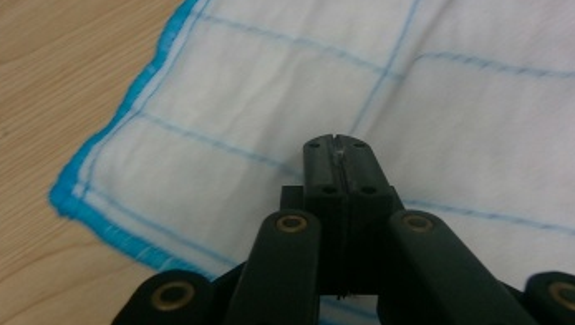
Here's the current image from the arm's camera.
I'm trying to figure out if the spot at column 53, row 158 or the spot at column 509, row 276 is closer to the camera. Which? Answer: The spot at column 509, row 276.
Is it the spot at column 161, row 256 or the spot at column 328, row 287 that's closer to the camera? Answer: The spot at column 328, row 287.
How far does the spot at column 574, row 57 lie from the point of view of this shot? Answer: 4.4 inches.
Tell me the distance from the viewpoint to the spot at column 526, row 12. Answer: 4.8 inches.
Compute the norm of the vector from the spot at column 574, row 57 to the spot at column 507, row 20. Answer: 0.9 inches.
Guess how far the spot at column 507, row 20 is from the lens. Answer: 4.8 inches.
